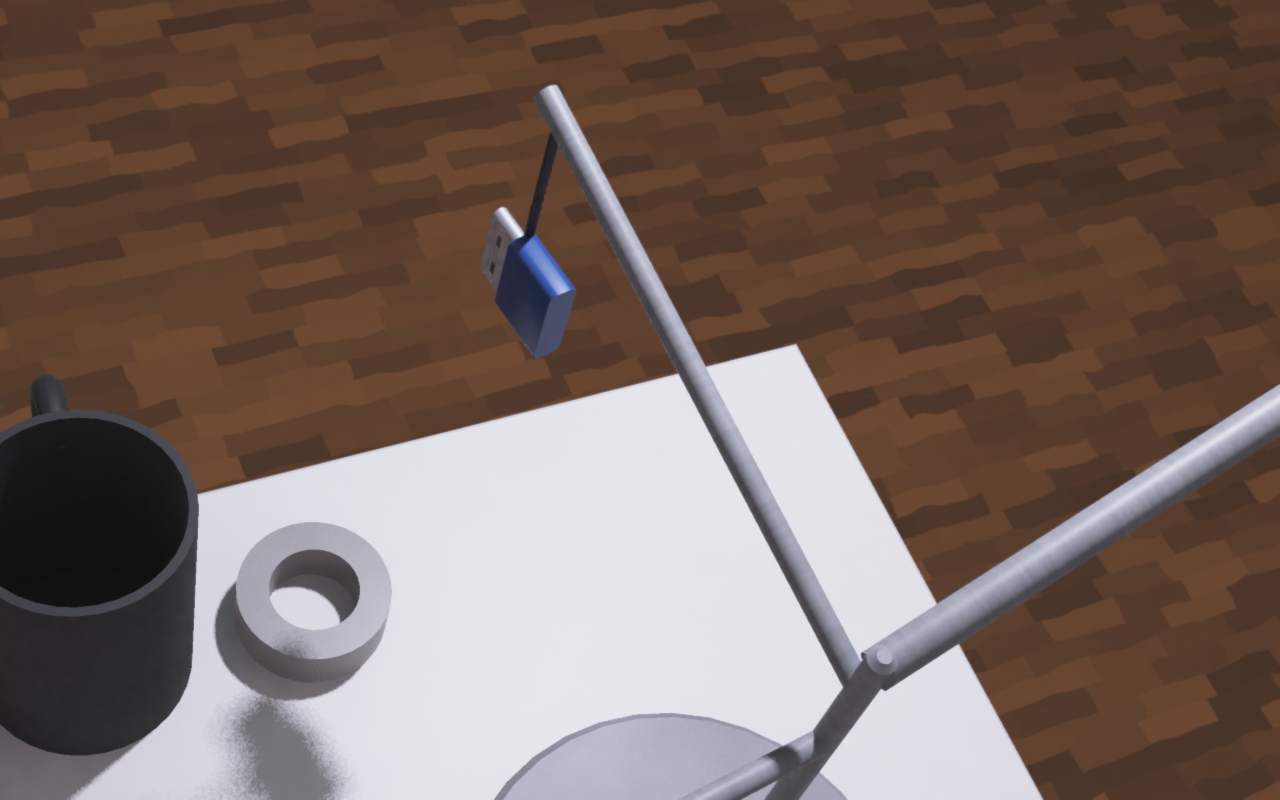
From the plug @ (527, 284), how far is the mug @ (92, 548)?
About 21.4 cm, straight-line.

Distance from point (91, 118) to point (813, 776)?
I'd say 152.4 cm.

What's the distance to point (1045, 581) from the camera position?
The depth is 48.1 cm.

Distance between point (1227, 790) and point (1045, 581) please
It's about 135.6 cm.

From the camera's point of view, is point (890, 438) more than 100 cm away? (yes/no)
Yes

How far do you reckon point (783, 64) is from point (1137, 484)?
Approximately 168.1 cm.

